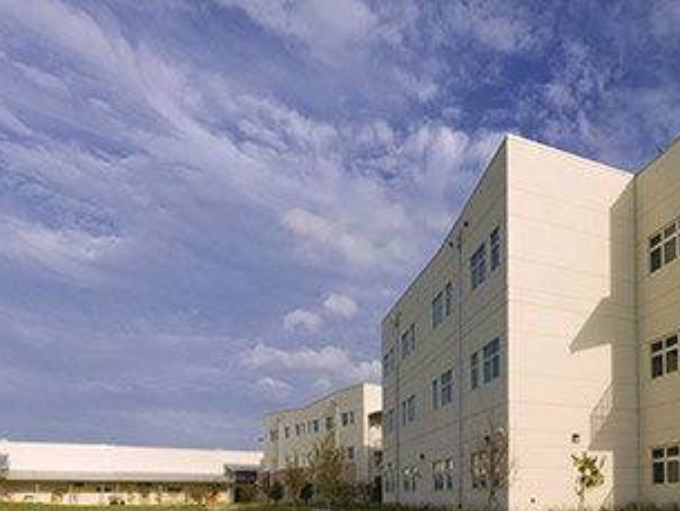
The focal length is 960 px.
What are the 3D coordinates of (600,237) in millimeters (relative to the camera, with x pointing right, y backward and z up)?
(8840, -30482, 543)

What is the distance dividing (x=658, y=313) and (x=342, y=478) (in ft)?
97.8

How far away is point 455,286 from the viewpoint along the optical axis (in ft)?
127

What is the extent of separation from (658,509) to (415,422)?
19.7 m

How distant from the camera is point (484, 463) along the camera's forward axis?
29584 millimetres

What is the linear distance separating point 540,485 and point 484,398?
4.13 metres

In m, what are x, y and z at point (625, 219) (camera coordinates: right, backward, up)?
(9.82, -30.93, 1.15)

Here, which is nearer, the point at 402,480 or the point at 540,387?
the point at 540,387

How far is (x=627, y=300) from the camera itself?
30.1m

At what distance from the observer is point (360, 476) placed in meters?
74.1

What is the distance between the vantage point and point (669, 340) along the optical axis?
1096 inches

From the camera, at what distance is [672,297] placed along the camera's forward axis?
27.6 m

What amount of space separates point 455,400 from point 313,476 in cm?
2702

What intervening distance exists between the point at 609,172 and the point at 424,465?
1775 cm

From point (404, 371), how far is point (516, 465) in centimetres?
2318

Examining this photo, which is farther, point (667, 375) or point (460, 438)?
point (460, 438)

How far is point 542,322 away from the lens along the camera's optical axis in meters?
29.0

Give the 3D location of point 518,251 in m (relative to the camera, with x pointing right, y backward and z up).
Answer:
(5.81, -29.14, 0.10)

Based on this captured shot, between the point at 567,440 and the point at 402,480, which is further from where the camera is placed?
the point at 402,480

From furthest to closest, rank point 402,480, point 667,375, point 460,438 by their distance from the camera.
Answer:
point 402,480 → point 460,438 → point 667,375

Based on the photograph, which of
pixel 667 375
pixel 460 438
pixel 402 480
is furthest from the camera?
pixel 402 480

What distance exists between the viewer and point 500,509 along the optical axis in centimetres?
2838

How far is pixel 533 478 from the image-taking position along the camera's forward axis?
28.4 metres
